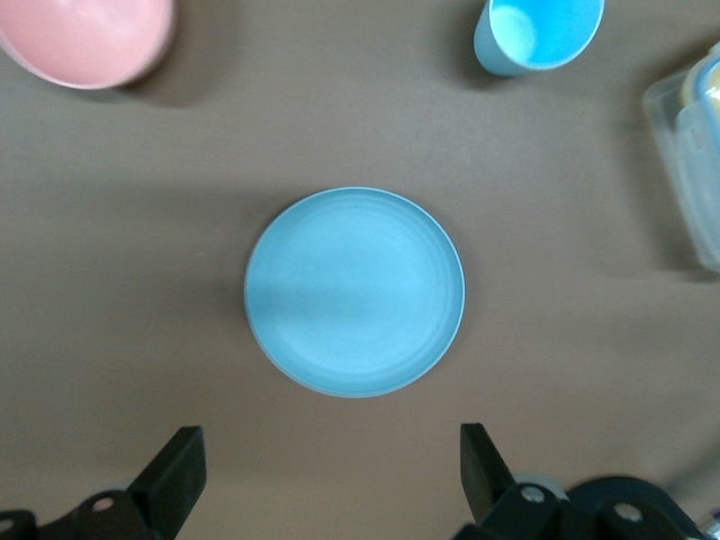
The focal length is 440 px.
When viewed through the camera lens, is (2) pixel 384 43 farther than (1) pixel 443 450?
No

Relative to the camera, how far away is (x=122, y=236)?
402mm

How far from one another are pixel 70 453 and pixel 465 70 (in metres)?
0.545

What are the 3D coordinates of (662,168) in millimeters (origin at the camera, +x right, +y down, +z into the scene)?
(273, -95, 393)

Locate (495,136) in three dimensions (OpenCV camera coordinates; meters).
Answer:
(0.118, -0.120, 0.386)

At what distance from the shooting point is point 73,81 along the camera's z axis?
0.327 metres

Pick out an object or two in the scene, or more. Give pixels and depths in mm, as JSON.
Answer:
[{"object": "blue plate", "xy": [353, 291], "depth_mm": 415}]

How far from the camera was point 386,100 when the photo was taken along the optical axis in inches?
14.87

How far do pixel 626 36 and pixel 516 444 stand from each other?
0.400 meters

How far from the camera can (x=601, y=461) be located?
0.466 meters

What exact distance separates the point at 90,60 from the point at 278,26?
15.4 cm

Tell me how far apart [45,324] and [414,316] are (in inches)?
14.14

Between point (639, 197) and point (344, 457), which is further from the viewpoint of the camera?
point (344, 457)

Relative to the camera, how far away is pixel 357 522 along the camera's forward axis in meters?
0.480

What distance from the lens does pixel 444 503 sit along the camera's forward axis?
1.561 feet

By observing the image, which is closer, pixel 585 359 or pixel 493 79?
pixel 493 79

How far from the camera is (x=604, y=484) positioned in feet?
1.512

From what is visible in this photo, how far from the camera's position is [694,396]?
448 mm
